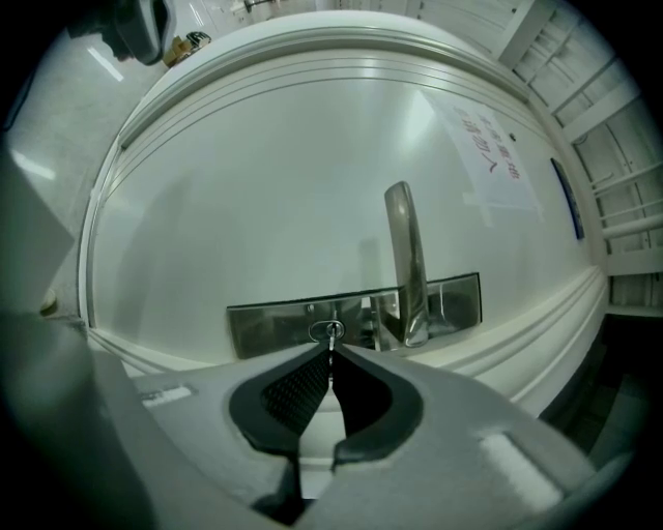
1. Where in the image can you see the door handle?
(406, 260)
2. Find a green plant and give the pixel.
I don't see a green plant.
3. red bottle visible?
nope
